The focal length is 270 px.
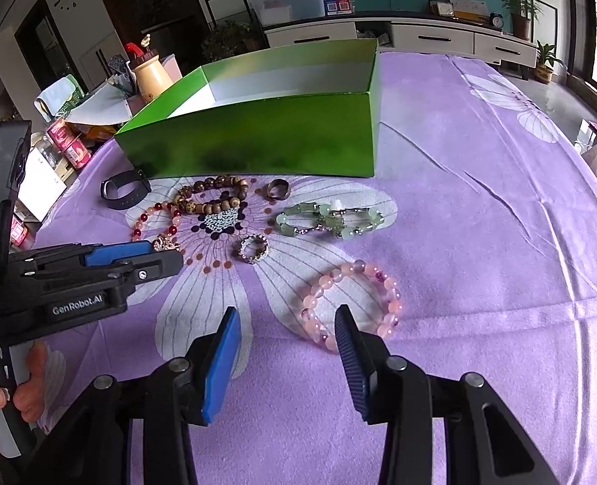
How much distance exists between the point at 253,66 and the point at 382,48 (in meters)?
1.612

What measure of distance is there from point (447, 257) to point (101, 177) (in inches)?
18.44

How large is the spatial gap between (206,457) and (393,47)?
2.026 m

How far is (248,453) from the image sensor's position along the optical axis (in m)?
0.106

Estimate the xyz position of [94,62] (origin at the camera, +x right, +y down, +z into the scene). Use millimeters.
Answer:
(-2113, -1903, 1733)

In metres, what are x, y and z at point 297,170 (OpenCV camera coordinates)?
(-0.001, -0.061, 0.224)

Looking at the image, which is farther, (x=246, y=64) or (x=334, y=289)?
(x=246, y=64)

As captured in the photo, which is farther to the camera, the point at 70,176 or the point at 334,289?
the point at 70,176

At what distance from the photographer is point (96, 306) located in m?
0.098

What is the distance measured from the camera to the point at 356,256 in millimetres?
168

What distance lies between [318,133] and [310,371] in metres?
0.158

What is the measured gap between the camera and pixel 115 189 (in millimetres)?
285

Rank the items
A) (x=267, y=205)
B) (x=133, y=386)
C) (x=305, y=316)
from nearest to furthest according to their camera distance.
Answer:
(x=133, y=386) → (x=305, y=316) → (x=267, y=205)

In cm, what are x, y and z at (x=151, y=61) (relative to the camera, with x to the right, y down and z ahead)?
(-27.0, -34.1, 36.4)

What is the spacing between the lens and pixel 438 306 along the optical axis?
13.6cm

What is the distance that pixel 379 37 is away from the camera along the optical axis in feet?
4.562

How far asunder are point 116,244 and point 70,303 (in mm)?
96

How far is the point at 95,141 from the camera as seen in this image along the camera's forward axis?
1.562ft

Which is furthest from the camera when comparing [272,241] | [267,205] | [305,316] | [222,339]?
[267,205]

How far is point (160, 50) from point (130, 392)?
136.32 inches

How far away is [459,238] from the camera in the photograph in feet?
0.520

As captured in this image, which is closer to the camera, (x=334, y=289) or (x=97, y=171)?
(x=334, y=289)

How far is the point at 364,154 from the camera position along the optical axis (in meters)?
0.191
